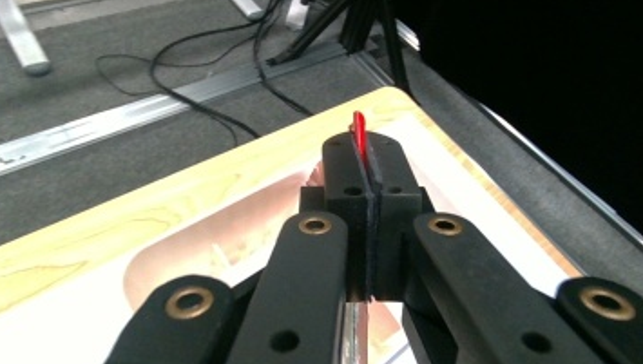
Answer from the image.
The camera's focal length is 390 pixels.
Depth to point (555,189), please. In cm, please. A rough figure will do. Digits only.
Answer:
140
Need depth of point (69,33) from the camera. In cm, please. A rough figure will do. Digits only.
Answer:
126
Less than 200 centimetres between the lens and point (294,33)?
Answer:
yes
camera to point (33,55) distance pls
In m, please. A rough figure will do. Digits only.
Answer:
1.15
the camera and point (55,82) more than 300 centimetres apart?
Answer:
no
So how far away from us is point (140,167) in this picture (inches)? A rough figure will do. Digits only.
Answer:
42
